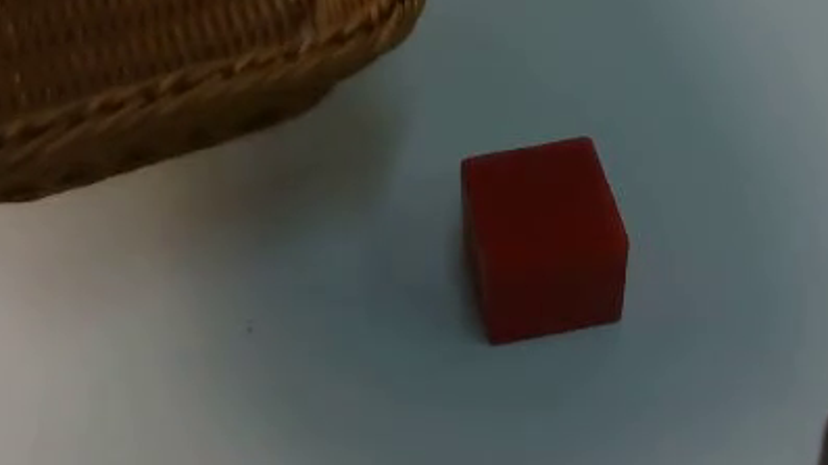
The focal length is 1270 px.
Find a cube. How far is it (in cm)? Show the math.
Location: (547, 242)
Edge pixels: (530, 149), (562, 329)
Span in the image = √((562 - 530)² + (329 - 149)²) = 183 px
Real span ≈ 6.6 cm
Distance = focal length × real span / span in the image = 1270 × 6.6 / 183 = 45.8 cm
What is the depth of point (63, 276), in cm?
49.9
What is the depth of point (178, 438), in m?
0.449
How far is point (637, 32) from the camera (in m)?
0.567
